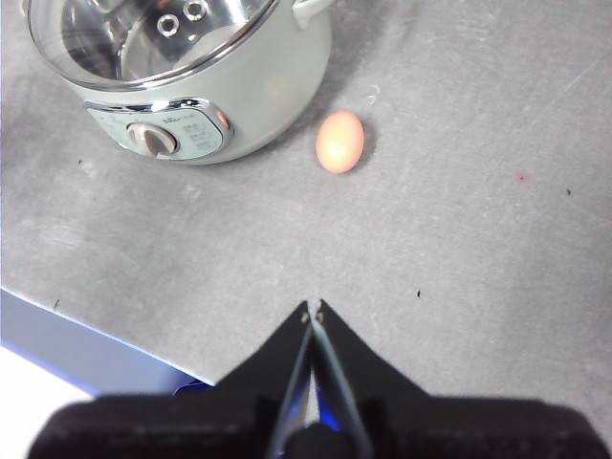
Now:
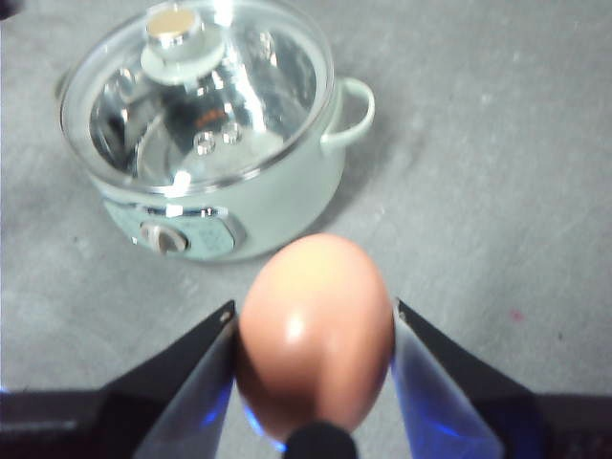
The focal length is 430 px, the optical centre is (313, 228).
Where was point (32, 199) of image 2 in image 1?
[34, 129]
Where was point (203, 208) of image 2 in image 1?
[182, 101]
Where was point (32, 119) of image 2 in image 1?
[21, 52]
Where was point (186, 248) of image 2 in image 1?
[176, 148]
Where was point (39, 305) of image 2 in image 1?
[57, 226]
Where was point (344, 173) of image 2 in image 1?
[335, 57]
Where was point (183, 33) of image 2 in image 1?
out of view
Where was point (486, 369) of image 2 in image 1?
on the gripper
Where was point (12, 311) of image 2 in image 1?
[34, 235]
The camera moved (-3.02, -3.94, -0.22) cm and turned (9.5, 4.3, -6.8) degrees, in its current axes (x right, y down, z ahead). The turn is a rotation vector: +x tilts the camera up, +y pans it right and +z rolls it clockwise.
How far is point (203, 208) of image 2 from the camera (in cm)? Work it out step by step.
Match in image 1: (182, 101)
Lens distortion: small
Without the rotation = (182, 101) rotated by (-9.5, -4.3, 6.8) degrees = (163, 157)
Disparity in y = 157 - 208 = -51 px
Pixels from centre = 157 - 228 = -71 px
Depth = (focal length * move down - pixels from centre * move ahead) / disparity = (430 * (-3.94) - (-71) * (-0.22)) / (-51) = (-1694.2 - 15.62) / (-51) = -1709.82 / (-51) = 33.5 cm
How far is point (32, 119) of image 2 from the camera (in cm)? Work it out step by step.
Match in image 1: (21, 52)
Lens distortion: small
Without the rotation = (21, 52) rotated by (-9.5, -4.3, 6.8) degrees = (10, 89)
Disparity in y = 89 - 119 = -30 px
Pixels from centre = 89 - 228 = -139 px
Depth = (focal length * move down - pixels from centre * move ahead) / disparity = (430 * (-3.94) - (-139) * (-0.22)) / (-30) = (-1694.2 - 30.58) / (-30) = -1724.78 / (-30) = 57.5 cm
